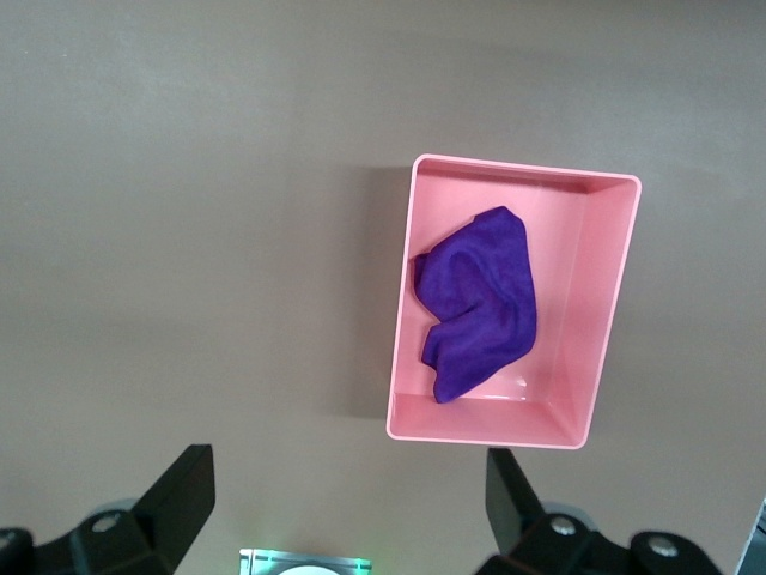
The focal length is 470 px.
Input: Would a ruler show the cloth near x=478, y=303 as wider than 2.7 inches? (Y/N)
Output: Y
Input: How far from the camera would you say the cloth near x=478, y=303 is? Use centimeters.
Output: 56.5
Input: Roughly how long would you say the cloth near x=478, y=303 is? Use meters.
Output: 0.208
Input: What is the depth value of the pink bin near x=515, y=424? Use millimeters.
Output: 580
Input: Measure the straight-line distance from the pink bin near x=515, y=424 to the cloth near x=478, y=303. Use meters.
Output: 0.161
